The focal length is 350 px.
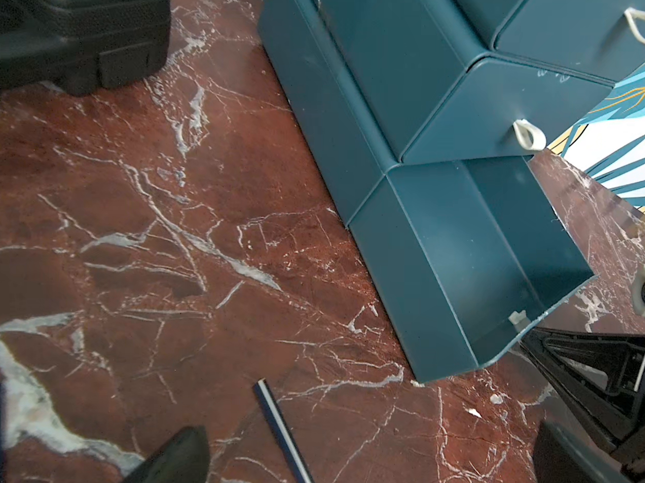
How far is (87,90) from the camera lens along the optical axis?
0.764 feet

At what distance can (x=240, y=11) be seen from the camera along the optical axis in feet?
1.137

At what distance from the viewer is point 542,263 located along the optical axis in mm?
302

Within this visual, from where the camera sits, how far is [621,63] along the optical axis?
0.675 ft

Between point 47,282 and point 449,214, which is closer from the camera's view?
point 47,282

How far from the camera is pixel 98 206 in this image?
21.1 cm

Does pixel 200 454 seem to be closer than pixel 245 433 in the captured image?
Yes

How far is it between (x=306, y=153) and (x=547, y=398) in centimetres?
28.1

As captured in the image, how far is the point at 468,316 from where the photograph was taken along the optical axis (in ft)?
0.889

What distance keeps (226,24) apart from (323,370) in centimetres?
29.5

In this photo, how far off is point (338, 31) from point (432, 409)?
0.245 m

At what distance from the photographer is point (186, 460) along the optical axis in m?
0.091

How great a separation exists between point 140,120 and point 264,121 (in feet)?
0.283

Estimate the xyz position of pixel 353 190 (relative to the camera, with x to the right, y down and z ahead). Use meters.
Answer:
(0.024, -0.033, 0.242)

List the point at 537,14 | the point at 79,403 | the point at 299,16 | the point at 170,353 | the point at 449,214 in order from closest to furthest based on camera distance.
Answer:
the point at 537,14, the point at 79,403, the point at 170,353, the point at 299,16, the point at 449,214

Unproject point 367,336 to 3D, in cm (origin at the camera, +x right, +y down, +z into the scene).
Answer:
(3.2, 6.1, 23.4)

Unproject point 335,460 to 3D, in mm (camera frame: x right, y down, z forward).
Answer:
(8, 113, 191)

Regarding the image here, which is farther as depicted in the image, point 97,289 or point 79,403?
point 97,289

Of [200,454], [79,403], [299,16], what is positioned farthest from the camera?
[299,16]

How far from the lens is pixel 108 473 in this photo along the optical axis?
15.9cm

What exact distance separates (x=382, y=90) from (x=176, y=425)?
0.198 meters

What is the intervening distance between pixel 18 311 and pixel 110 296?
0.109ft

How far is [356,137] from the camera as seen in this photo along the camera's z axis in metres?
0.228
